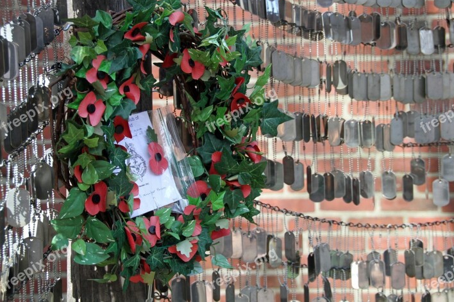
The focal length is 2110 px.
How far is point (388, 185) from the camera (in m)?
3.89
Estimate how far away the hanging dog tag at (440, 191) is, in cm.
390.5
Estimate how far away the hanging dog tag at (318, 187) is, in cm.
385.2
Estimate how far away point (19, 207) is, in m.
3.51
